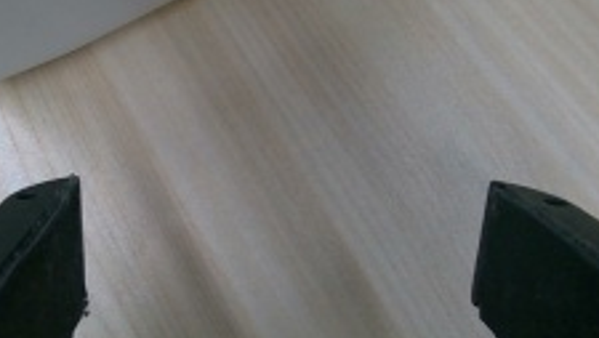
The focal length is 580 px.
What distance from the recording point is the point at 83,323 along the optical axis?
126mm

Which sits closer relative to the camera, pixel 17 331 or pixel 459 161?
pixel 17 331

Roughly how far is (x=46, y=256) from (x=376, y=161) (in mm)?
86

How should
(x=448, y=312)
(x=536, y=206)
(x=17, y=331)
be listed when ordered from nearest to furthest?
(x=17, y=331), (x=536, y=206), (x=448, y=312)

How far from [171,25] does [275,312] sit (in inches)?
3.00

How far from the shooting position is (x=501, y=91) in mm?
151

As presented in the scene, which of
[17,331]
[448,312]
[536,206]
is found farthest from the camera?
[448,312]

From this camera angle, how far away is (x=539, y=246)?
0.087m

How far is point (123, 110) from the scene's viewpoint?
5.48 inches

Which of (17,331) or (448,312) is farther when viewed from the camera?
(448,312)

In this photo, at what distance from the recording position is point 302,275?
0.134 meters

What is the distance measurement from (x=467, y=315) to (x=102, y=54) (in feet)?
0.352

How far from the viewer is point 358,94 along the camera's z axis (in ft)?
0.482

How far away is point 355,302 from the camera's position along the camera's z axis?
0.134 m

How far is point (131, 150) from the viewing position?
137 millimetres

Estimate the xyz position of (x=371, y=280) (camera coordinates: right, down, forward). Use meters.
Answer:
(0.016, 0.026, 0.136)

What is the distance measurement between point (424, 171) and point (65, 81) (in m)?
0.091

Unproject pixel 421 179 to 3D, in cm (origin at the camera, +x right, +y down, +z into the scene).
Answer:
(2.9, 0.3, 14.3)

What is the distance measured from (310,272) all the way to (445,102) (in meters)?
0.054

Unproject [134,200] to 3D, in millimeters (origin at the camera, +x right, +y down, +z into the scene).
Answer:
(-39, 8, 134)

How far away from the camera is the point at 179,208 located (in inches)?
5.30

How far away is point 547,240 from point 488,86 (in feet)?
0.240
